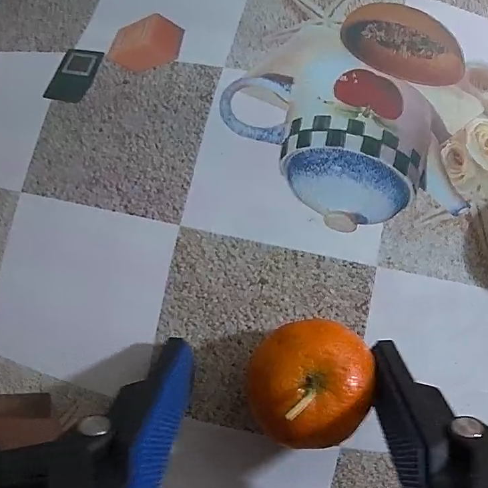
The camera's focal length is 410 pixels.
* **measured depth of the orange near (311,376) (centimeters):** 9.9
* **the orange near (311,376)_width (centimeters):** 3.4
